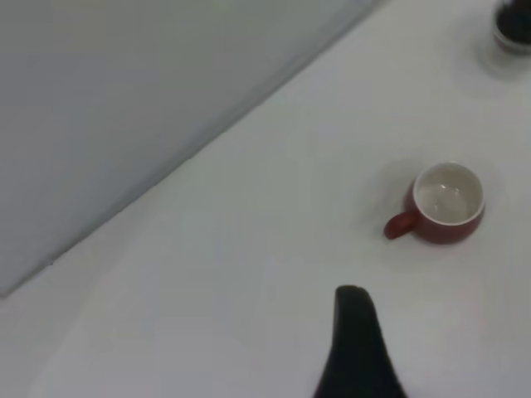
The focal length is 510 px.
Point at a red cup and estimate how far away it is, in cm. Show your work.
Pixel: (445, 198)
Opposite edges: (424, 238), (467, 168)
Size in the image = √((467 - 424)² + (238 - 168)²) = 82 px
True size ≈ 10.2 cm
Depth = focal length × true size / size in the image = 510 × 10.2 / 82 = 63.4 cm
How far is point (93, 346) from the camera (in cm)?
72.4
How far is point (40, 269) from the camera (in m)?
0.780
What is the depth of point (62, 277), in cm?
76.7
